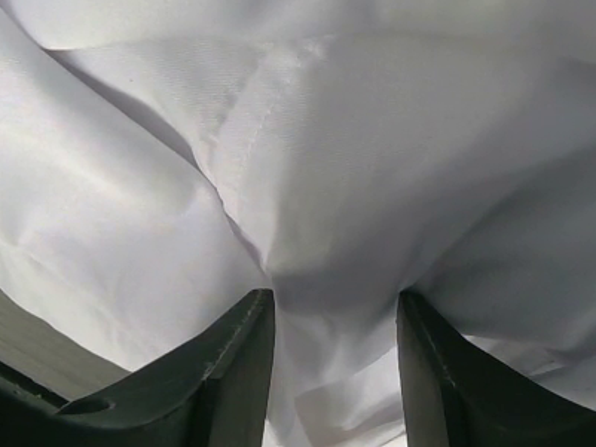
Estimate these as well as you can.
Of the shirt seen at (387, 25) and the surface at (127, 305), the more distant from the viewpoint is the surface at (127, 305).
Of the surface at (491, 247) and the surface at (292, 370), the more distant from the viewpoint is the surface at (292, 370).
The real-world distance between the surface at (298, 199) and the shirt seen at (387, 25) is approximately 4.2 cm.
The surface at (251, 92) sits 11.3 cm from the camera.
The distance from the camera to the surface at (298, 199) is 12.3 cm.
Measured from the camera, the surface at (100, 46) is 12.0 cm away.
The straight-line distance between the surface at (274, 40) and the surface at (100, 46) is 3.9 cm.
